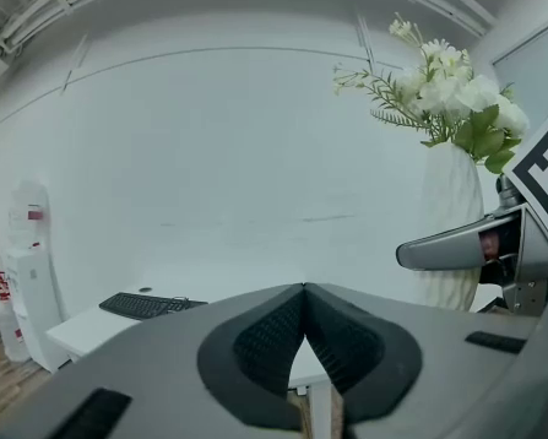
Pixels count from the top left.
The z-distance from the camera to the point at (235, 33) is 97.7 cm.
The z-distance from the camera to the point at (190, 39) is 97.8 cm.
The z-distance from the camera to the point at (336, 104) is 100.1 cm.
